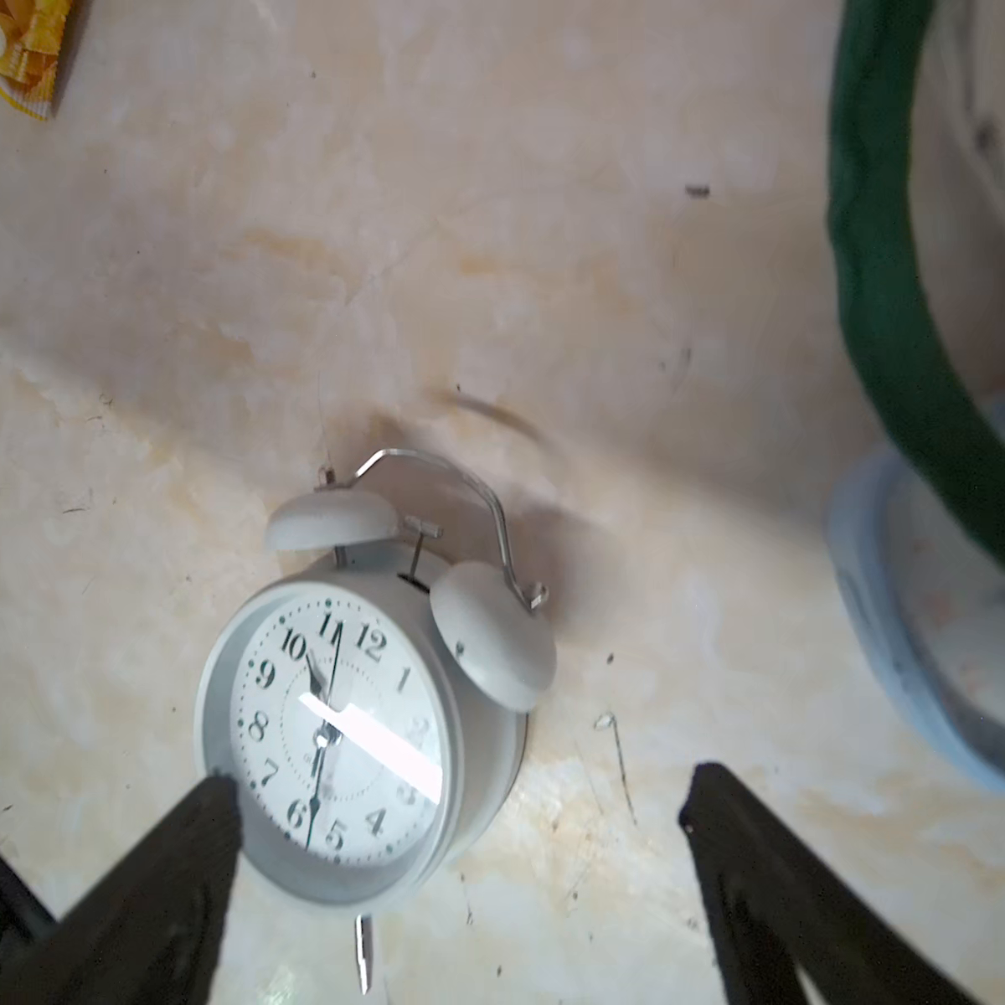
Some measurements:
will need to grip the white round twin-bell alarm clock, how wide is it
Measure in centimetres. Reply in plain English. 11.4 cm or so.
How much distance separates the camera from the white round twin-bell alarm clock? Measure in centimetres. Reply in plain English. Somewhere near 19.0 cm.
